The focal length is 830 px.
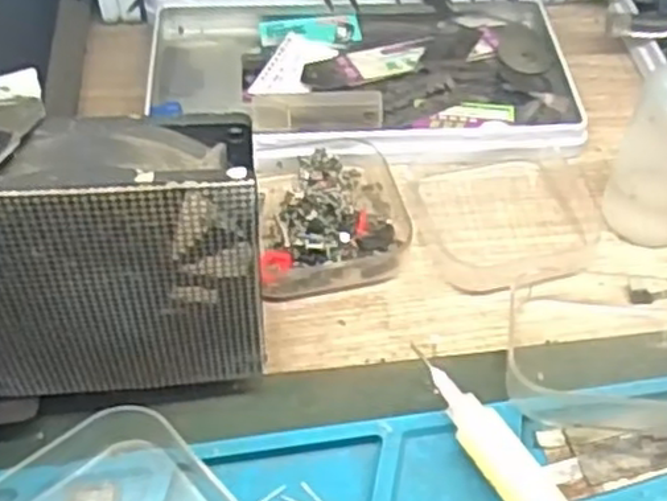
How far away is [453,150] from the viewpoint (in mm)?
323

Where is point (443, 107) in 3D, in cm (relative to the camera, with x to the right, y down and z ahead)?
(4.6, -6.0, 34.9)

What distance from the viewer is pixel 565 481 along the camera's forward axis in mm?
238

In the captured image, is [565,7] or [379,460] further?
[565,7]

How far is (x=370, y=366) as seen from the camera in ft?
0.89

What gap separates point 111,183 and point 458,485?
0.13 m

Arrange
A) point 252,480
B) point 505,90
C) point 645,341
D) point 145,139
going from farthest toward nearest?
1. point 505,90
2. point 645,341
3. point 252,480
4. point 145,139

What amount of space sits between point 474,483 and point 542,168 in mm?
144

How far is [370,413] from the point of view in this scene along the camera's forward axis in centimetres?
25.6

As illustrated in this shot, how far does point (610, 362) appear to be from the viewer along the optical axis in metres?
0.26

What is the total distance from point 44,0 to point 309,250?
0.17m

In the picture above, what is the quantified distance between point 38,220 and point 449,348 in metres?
0.14

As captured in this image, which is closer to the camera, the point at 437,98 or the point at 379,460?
the point at 379,460

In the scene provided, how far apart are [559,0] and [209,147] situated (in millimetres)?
252

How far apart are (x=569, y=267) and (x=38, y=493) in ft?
0.62

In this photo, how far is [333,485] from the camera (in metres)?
0.24

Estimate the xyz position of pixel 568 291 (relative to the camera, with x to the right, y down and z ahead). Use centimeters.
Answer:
(8.3, 1.4, 28.9)

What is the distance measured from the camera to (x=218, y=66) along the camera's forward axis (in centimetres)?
36.9

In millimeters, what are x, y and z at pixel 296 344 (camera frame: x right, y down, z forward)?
(-12, 31, 276)

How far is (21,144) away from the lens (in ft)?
0.67

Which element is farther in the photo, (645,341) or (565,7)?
(565,7)

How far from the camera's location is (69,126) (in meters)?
0.21

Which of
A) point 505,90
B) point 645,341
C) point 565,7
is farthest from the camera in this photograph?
point 565,7
